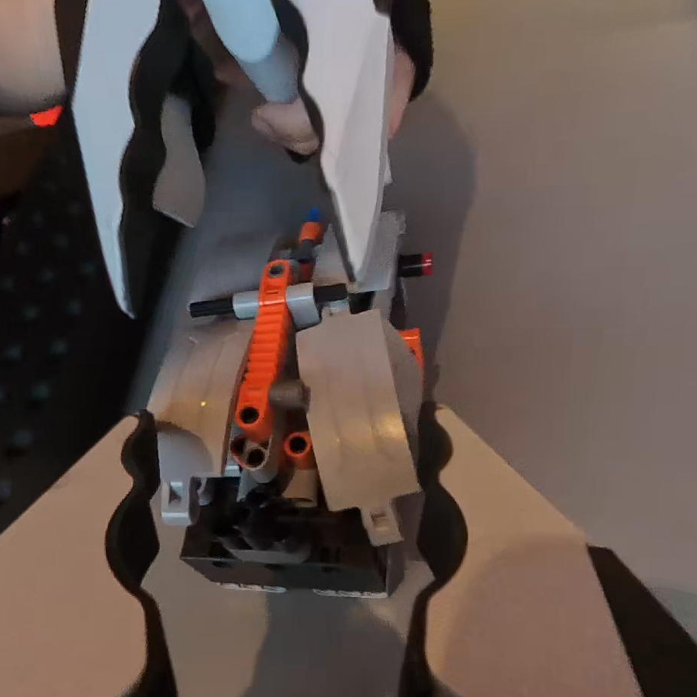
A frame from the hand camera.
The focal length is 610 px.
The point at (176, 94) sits 21.4 cm from the camera.
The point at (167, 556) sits 20.1 cm from the camera.
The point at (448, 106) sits 31.6 cm from the camera.
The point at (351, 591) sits 17.6 cm from the camera.
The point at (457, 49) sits 34.2 cm from the camera.
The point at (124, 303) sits 17.4 cm from the camera.
